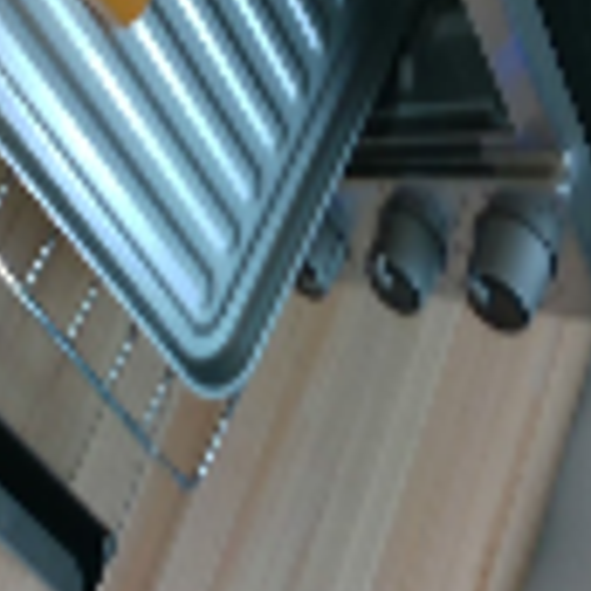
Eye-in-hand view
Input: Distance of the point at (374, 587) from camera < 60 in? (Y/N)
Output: Y
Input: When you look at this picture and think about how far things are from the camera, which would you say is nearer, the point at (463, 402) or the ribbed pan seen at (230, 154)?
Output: ribbed pan seen at (230, 154)
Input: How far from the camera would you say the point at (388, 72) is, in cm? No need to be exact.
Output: 43
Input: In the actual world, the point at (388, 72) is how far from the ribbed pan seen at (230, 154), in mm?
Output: 92
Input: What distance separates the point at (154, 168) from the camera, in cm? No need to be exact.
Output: 36
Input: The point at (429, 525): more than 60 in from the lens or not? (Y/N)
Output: N
